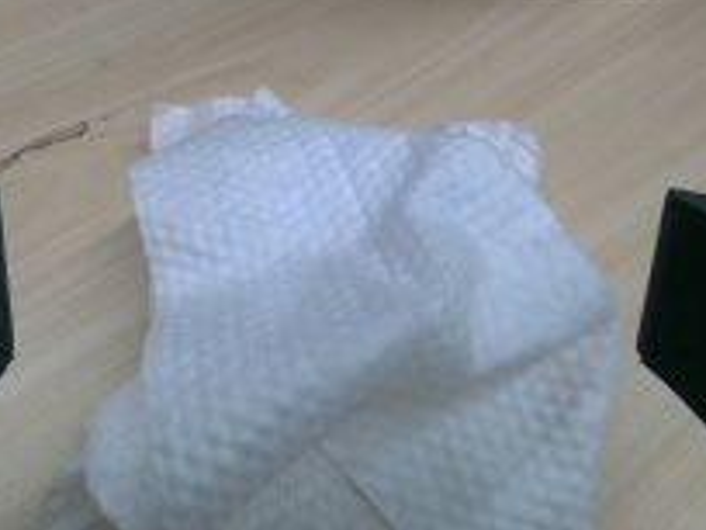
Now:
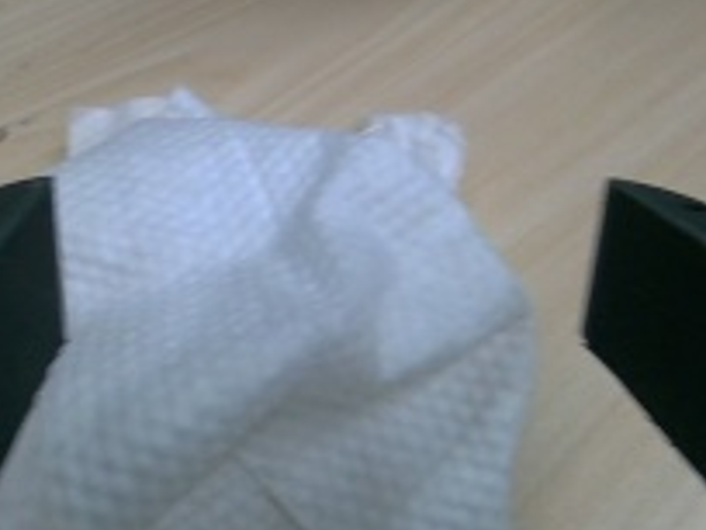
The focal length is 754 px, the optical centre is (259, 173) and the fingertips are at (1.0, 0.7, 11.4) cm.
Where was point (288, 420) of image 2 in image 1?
[373, 412]
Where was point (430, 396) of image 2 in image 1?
[514, 395]
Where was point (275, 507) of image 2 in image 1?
[358, 496]
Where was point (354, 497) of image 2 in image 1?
[437, 490]
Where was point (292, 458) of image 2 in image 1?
[375, 450]
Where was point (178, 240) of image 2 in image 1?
[268, 231]
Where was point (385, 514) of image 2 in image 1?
[468, 508]
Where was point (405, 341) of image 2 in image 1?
[496, 336]
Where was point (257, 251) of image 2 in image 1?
[347, 243]
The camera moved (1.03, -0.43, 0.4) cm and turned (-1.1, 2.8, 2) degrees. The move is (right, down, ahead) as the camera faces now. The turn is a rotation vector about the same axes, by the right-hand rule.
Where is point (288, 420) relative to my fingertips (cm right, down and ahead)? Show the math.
Same point in image 1: (373, 412)
Lens distortion: small
Without the rotation = (373, 412) rotated by (1.1, -2.8, -2) degrees = (343, 391)
Shift in x = 343 − 288 = 55 px
Pixels from centre = 343 − 259 = 84 px
Depth = (focal length × move right − pixels from centre × move ahead) ÷ shift = (754 × 1.03 − 84 × 0.4) ÷ 55 = (776.62 − 33.6) ÷ 55 = 743.02 ÷ 55 = 13.5 cm
Right of the camera = (x − centre x) × depth ÷ focal length = (288 − 259) × 13.5 ÷ 754 = 0.5 cm
Down from the camera = (y − centre y) × depth ÷ focal length = (420 − 173) × 13.5 ÷ 754 = 4.4 cm
From the fingertips = (right, down, depth) − fingertips = (0.5, 4.4, 13.5) − (1.0, 0.7, 11.4) = (-0.5, 3.7, 2.1) cm
Would closing now pinch that exact spot? no
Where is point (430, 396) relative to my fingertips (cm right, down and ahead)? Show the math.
Same point in image 1: (514, 395)
Lens distortion: small
Without the rotation = (514, 395) rotated by (1.1, -2.8, -2) degrees = (479, 368)
Shift in x = 479 − 430 = 49 px
Pixels from centre = 479 − 259 = 220 px
Depth = (focal length × move right − pixels from centre × move ahead) ÷ shift = (754 × 1.03 − 220 × 0.4) ÷ 49 = (776.62 − 88) ÷ 49 = 688.62 ÷ 49 = 14.1 cm
Right of the camera = (x − centre x) × depth ÷ focal length = (430 − 259) × 14.1 ÷ 754 = 3.2 cm
Down from the camera = (y − centre y) × depth ÷ focal length = (396 − 173) × 14.1 ÷ 754 = 4.2 cm
From the fingertips = (right, down, depth) − fingertips = (3.2, 4.2, 14.1) − (1.0, 0.7, 11.4) = (2.2, 3.5, 2.7) cm
Would closing now pinch that exact spot? no
